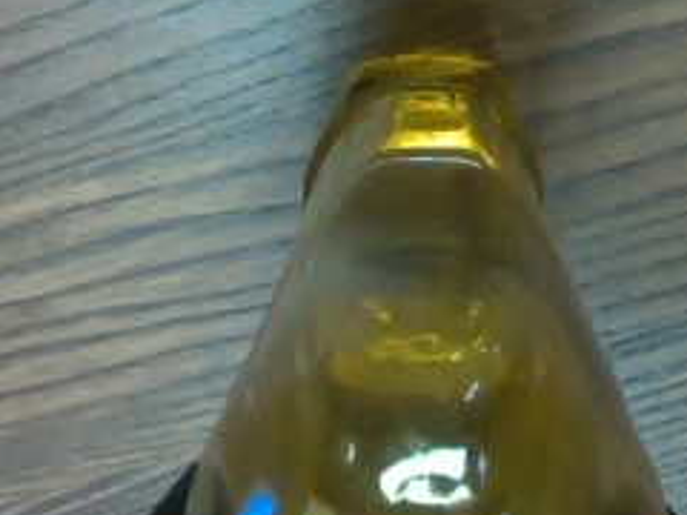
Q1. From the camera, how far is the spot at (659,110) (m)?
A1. 0.186

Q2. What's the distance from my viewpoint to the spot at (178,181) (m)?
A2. 0.202

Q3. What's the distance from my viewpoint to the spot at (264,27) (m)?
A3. 0.187

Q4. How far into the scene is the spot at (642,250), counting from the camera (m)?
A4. 0.200

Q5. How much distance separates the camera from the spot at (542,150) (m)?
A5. 0.192

